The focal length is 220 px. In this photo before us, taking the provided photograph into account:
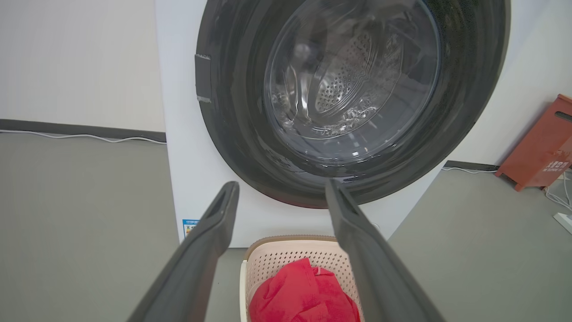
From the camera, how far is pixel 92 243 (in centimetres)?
50.7

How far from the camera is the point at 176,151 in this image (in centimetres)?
39.7

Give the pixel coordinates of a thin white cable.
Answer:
(60,137)

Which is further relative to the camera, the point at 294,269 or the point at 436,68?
the point at 294,269

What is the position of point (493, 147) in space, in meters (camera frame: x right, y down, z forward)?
(1.102, -0.044, 1.103)

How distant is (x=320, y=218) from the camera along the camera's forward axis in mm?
538

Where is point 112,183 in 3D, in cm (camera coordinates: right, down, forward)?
(-53.6, 8.5, 66.7)

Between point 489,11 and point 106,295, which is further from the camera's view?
point 106,295

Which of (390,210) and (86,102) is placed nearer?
(390,210)

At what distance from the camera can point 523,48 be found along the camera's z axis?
35.1 centimetres

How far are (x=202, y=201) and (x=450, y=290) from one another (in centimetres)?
69.8

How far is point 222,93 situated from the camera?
31.7cm

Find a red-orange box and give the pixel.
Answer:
(540, 142)

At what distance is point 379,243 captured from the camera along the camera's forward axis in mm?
70

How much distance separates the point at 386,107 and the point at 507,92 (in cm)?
95.7

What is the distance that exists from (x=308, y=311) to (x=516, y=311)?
0.625 m

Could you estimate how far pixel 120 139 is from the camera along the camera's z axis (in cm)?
85.2

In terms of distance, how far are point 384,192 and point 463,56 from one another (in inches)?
10.70

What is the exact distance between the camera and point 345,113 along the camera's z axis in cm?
42.6
